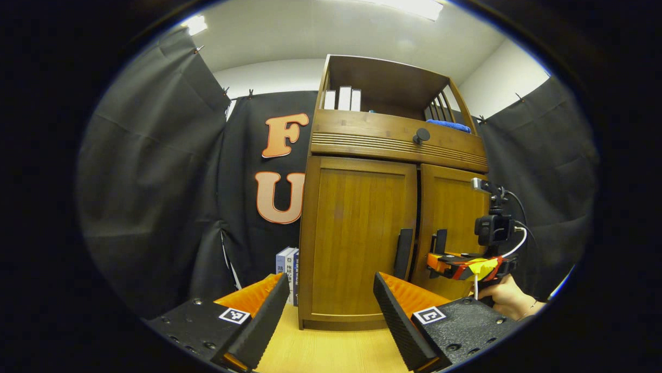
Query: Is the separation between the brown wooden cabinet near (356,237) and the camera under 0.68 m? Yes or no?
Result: Yes.
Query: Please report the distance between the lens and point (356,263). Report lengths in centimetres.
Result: 37.3 cm.
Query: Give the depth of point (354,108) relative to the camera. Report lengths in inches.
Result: 20.8 in.
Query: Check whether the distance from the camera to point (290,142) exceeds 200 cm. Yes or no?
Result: No.
